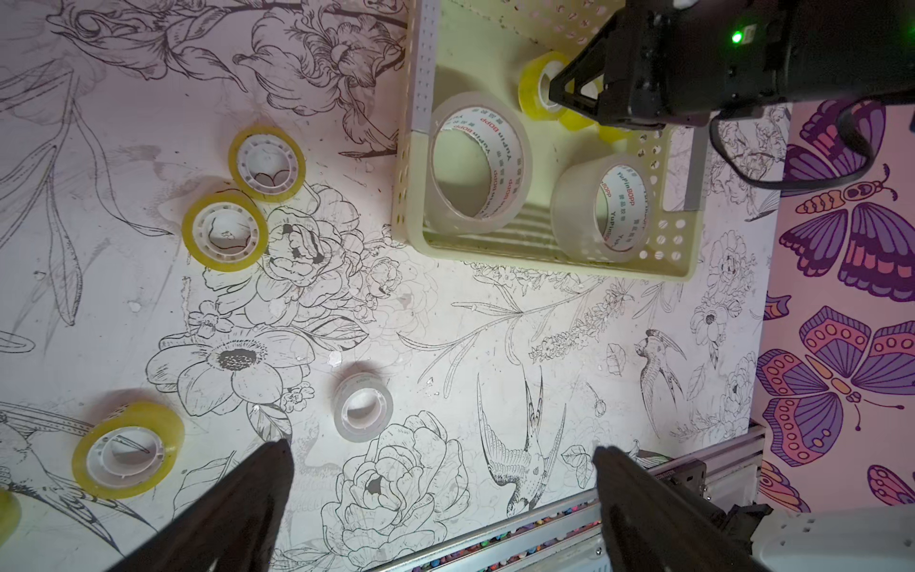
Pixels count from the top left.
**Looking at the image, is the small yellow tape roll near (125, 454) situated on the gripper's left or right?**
left

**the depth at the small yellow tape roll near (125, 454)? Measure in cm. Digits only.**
20.7

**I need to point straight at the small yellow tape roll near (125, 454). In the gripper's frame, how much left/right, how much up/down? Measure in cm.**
left: 20.5, then down: 10.0

